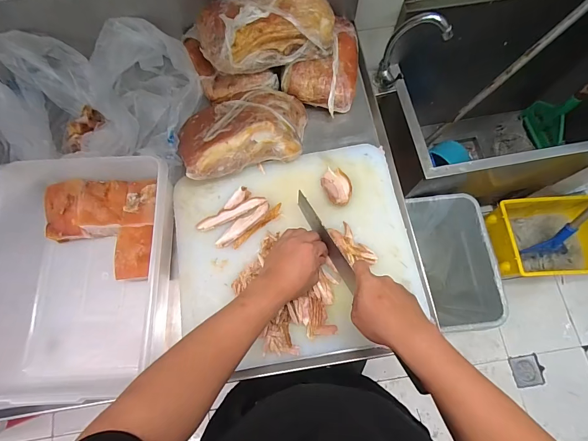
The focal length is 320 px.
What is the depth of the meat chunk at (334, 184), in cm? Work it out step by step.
Endpoints: (336, 168), (336, 206)
Real size ~ 6.6 cm
Size in the image = 206 - 168 = 38 px
Distance from the camera = focal length * real size / size in the image = 320 * 6.6 / 38 = 55.6 cm
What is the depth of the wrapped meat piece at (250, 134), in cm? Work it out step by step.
Endpoints: (178, 147), (306, 117)
Real size ~ 23.5 cm
Size in the image = sqrt((306 - 178)**2 + (147 - 117)**2) = 131 px
Distance from the camera = focal length * real size / size in the image = 320 * 23.5 / 131 = 57.4 cm
